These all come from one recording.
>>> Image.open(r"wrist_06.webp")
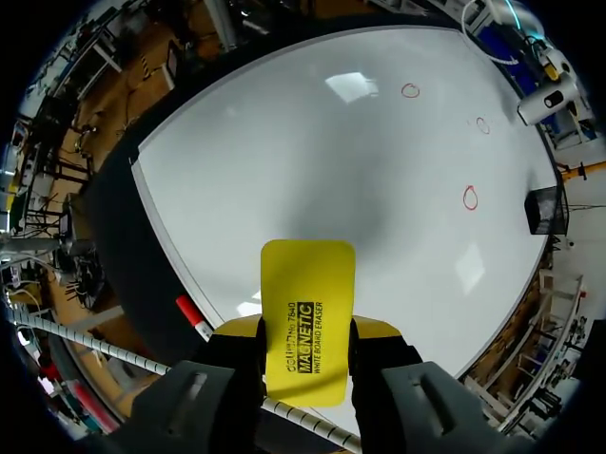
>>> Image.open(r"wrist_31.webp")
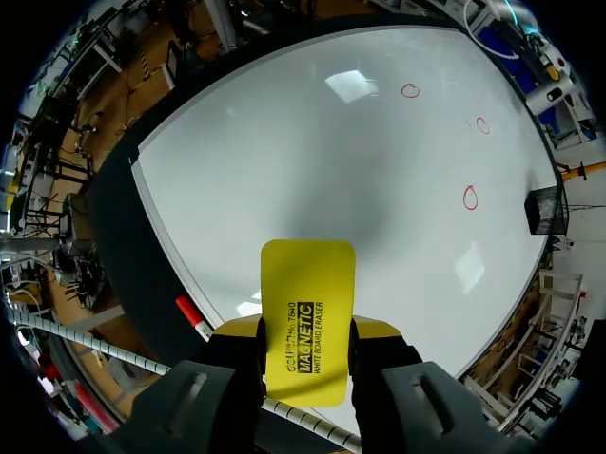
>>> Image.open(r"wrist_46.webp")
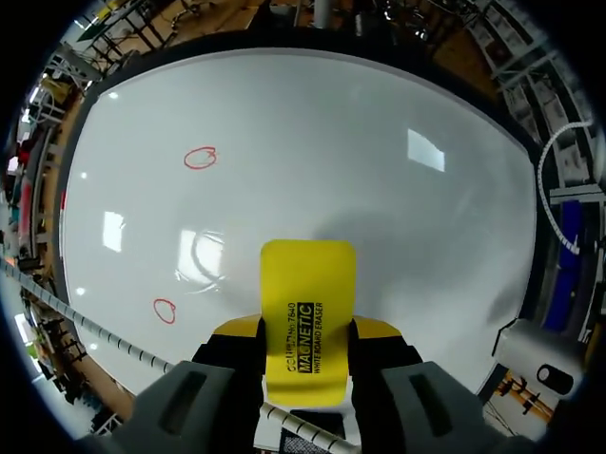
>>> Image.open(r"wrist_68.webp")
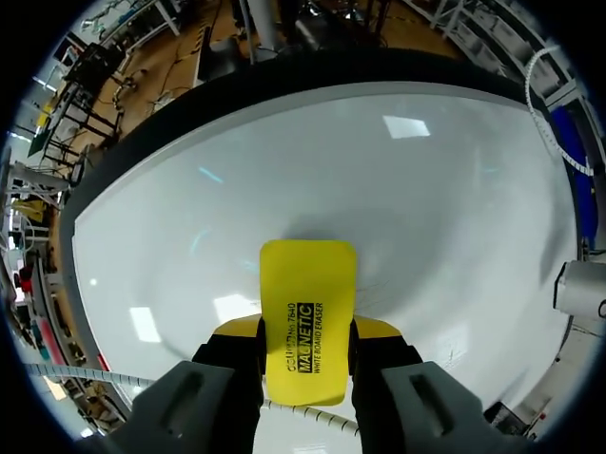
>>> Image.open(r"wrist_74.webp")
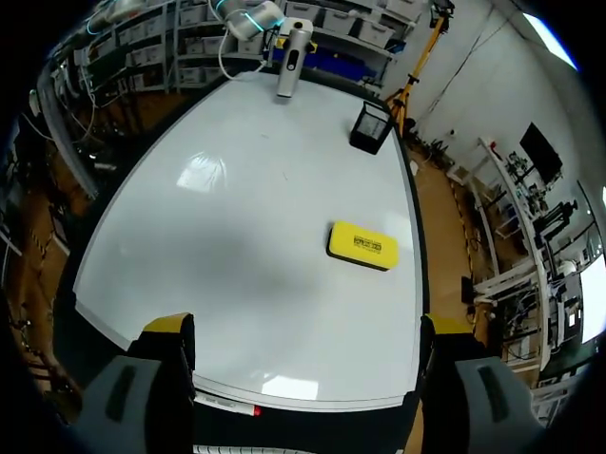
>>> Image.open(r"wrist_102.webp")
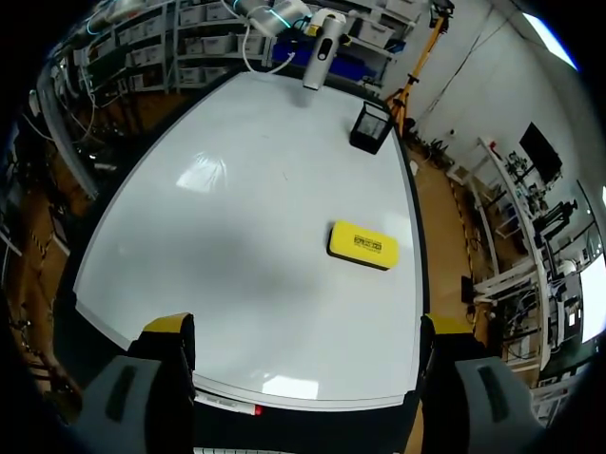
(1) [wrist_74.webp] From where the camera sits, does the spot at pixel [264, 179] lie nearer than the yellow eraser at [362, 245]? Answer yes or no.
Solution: no
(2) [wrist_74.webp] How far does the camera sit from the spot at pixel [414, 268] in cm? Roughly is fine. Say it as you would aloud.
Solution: thirty-one centimetres
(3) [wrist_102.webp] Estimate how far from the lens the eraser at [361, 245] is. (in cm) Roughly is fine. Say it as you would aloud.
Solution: twenty-eight centimetres
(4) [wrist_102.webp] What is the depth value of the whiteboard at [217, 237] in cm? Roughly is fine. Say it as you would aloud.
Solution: twenty-six centimetres
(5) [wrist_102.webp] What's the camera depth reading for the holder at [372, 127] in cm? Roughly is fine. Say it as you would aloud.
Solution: thirty-nine centimetres
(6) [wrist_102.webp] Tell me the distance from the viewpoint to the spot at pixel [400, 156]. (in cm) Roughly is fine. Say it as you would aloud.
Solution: forty-eight centimetres
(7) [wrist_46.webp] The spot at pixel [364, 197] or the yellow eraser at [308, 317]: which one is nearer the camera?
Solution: the yellow eraser at [308, 317]
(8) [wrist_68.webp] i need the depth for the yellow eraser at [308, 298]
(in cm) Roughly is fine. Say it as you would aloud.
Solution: nine centimetres
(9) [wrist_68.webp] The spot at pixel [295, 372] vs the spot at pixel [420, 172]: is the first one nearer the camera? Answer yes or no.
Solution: yes
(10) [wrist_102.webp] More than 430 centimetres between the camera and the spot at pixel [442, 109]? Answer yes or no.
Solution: no
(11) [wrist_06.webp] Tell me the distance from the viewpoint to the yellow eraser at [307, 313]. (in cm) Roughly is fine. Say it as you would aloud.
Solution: nine centimetres
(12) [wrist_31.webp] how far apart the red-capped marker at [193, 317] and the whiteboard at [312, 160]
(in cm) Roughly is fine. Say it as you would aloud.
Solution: twenty-two centimetres
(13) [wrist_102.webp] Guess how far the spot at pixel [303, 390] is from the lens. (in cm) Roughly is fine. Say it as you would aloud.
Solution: nineteen centimetres
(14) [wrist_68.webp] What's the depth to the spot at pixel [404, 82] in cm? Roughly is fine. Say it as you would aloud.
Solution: thirteen centimetres
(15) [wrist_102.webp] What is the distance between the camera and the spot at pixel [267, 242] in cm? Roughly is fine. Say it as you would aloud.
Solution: twenty-eight centimetres
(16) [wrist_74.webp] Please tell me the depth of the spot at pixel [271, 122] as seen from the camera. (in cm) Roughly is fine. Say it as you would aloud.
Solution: forty-two centimetres
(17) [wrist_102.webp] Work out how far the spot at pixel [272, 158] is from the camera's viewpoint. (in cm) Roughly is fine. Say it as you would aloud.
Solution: thirty-six centimetres
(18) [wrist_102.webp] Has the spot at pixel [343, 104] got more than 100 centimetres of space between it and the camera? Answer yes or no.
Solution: no
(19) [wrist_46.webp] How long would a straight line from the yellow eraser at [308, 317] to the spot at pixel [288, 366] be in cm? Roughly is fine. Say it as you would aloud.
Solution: three centimetres
